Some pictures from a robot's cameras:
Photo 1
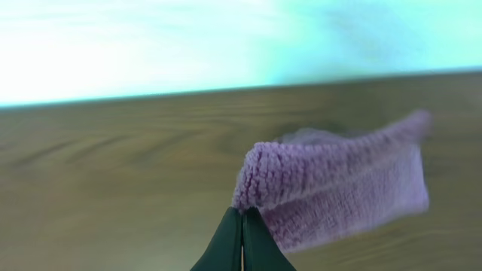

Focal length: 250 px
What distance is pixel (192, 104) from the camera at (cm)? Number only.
39.9
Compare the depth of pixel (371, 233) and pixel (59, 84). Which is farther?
pixel (59, 84)
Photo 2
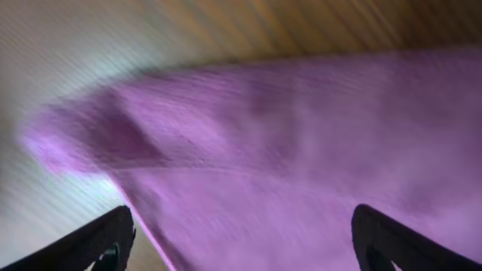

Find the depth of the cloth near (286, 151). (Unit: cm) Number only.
16.9
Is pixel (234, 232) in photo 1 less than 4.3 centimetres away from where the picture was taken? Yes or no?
no
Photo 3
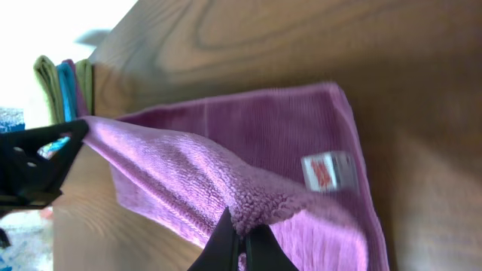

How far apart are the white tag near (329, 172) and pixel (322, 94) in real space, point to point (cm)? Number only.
4.6
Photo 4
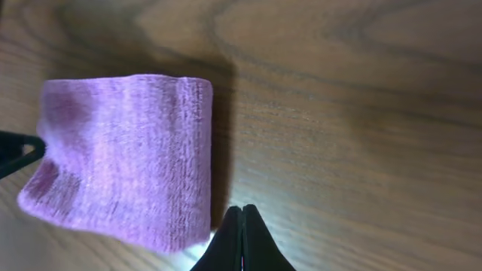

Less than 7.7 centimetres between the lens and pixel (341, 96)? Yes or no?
no
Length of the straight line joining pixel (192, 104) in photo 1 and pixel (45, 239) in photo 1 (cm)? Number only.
28.8
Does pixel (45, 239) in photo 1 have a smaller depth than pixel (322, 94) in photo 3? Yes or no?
no
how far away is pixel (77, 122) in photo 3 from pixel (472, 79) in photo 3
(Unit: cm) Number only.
32.7
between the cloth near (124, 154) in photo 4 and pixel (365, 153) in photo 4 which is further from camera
cloth near (124, 154) in photo 4
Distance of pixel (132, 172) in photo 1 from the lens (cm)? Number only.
36.8
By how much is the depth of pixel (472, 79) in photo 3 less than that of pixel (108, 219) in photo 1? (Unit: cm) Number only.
24.5
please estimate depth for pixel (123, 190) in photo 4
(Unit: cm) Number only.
17.9
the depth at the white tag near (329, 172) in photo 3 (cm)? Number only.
13.8
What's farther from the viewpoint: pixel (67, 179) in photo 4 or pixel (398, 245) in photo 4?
pixel (67, 179) in photo 4
